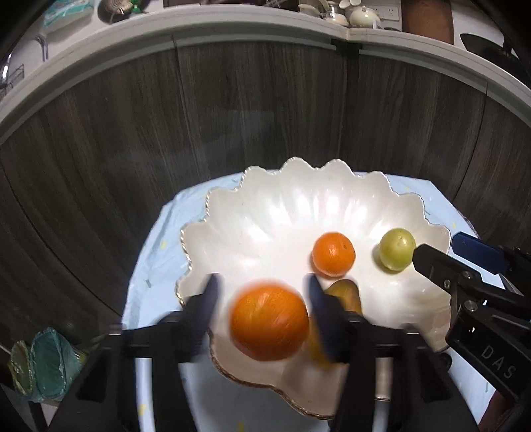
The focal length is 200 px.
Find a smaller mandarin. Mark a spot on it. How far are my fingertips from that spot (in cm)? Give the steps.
Where the fingertips would meet: pixel (262, 278), depth ≈ 13.1 cm
Smaller mandarin: pixel (332, 254), depth ≈ 18.7 cm
Forward = object depth − fingertip depth = 18.7 − 13.1 = 5.6 cm
Right of the fingertips ≈ 6.7 cm
Down from the fingertips ≈ -0.7 cm
Straight-line distance = √(forward² + right² + down²) = √(5.6² + 6.7² + (-0.7)²) = 8.8 cm
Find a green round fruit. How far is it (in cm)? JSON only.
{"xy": [397, 243], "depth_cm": 18.1}
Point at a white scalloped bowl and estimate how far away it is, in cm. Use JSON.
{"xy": [259, 230], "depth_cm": 24.9}
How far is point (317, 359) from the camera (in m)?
0.14
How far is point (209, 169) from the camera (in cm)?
40.3
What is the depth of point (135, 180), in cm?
32.3
